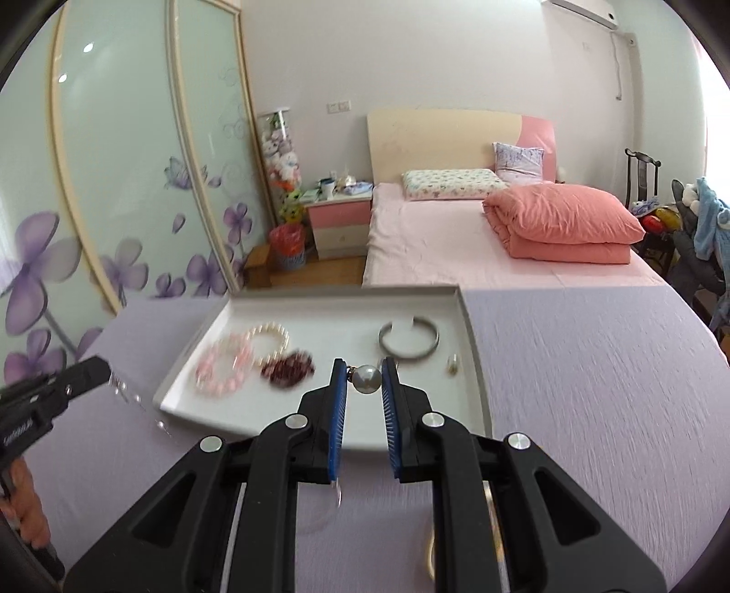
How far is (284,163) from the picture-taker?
182.8 cm

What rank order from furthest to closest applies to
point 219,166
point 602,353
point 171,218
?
point 219,166 → point 171,218 → point 602,353

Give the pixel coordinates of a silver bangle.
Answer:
(408, 340)

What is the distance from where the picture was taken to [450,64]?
145.7cm

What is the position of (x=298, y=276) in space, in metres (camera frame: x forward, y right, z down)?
(1.934, -0.465, -0.138)

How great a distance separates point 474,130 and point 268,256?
5.683 ft

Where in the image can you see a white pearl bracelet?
(269, 335)

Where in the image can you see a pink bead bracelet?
(224,365)

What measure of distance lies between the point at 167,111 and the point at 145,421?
151.1 centimetres

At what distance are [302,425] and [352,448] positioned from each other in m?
0.133

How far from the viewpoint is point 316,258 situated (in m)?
2.112

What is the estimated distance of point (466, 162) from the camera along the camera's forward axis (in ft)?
5.968

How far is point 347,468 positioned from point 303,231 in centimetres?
192.4

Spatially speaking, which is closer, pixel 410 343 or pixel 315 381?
pixel 315 381

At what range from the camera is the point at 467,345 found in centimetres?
27.3

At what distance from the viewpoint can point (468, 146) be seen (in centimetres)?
175.2

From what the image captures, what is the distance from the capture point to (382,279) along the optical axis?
0.990m

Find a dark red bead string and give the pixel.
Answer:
(287, 365)

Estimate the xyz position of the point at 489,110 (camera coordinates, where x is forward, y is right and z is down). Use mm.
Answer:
(1623, 941, -1396)

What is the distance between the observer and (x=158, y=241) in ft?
3.439

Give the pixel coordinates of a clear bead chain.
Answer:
(131, 397)

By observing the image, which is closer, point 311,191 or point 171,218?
point 171,218

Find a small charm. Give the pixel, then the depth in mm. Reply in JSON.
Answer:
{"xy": [452, 363], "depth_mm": 265}
